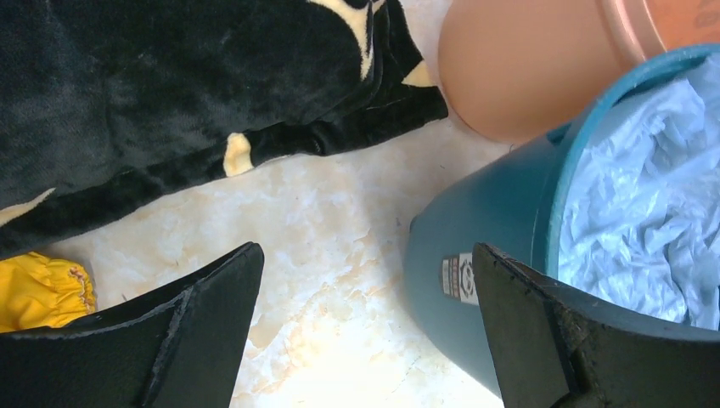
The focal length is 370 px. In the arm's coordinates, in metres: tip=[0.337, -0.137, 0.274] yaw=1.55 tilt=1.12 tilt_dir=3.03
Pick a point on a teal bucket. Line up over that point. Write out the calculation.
Teal bucket: at (501, 208)
Where the gripper would land: (323, 278)
Error right in the picture ≈ 0.080 m
Error up in the picture ≈ 0.029 m
Picture right, in the arm's axes = (cos(yaw), sin(yaw)) = (cos(1.55), sin(1.55)) = (0.021, 1.000)
Picture up, in the arm's axes = (-sin(yaw), cos(yaw)) = (-1.000, 0.021)
Move = error right * picture right + error up * picture up = 0.080 * (0.021, 1.000) + 0.029 * (-1.000, 0.021) = (-0.027, 0.081) m
New position = tip + move = (0.337, -0.137) + (-0.027, 0.081) = (0.310, -0.056) m
Distance to move = sqrt((-0.027)^2 + 0.081^2) = 0.085 m
Lined up before moving (within 0.02 m)? 0.085 >= 0.02, so no
